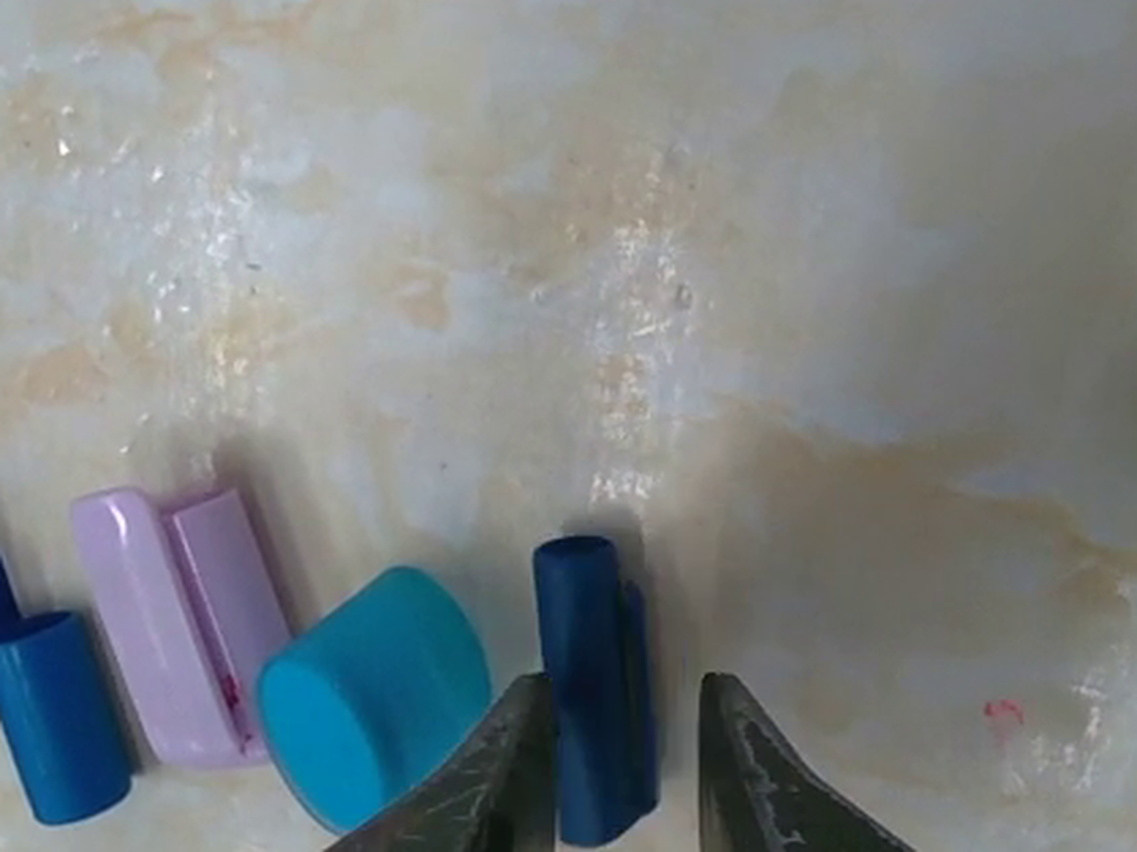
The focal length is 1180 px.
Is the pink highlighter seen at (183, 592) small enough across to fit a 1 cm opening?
Nope
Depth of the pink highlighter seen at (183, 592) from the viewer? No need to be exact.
Estimated at 16 cm.
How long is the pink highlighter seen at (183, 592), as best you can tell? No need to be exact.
Around 4 cm, longest side.
